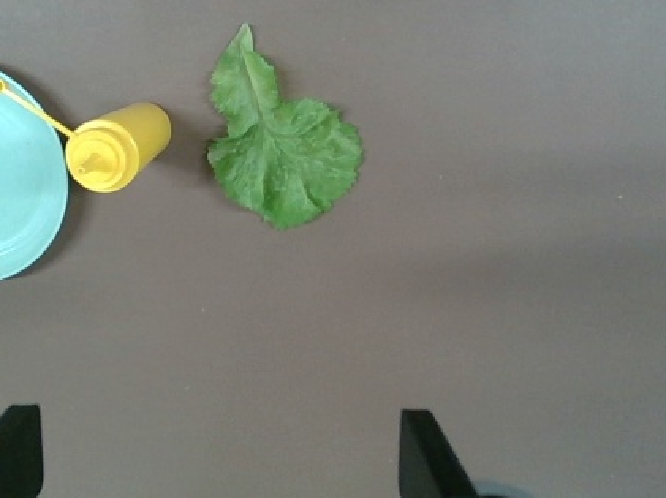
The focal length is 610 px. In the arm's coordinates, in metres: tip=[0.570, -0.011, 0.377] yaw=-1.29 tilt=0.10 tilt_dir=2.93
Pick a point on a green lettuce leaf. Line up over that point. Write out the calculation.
Green lettuce leaf: at (285, 162)
Going straight down, the gripper lands at: (269, 182)
Offset right in the image ≈ 0.013 m
Offset up in the image ≈ 0.017 m
Image right, in the arm's axes = (cos(yaw), sin(yaw)) = (cos(-1.29), sin(-1.29)) = (0.277, -0.961)
Image up, in the arm's axes = (-sin(yaw), cos(yaw)) = (0.961, 0.277)
Move = offset right × image right + offset up × image up = 0.013 × (0.277, -0.961) + 0.017 × (0.961, 0.277) = (0.020, -0.008) m
New position = tip + move = (0.570, -0.011) + (0.020, -0.008) = (0.590, -0.019) m
Length of the move = √(0.020² + (-0.008)²) = 0.022 m
Lined up already (within 0.02 m)? 0.022 ≥ 0.02, so no
